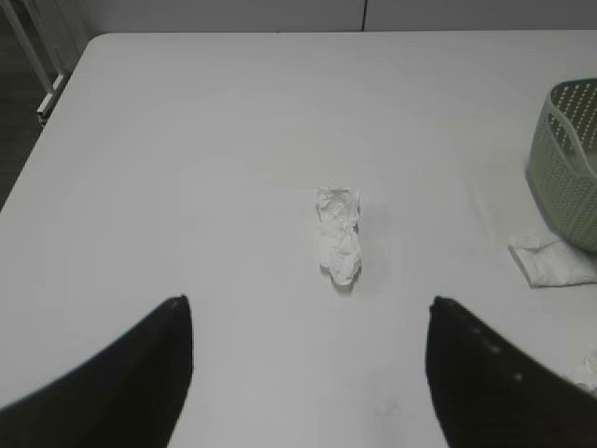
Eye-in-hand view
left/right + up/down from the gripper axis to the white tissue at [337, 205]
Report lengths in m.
0.031 m to the right, then 0.075 m down.
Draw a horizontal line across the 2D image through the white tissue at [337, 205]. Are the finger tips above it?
No.
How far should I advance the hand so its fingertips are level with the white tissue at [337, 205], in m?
0.290 m.
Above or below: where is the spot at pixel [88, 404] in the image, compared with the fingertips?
Below.
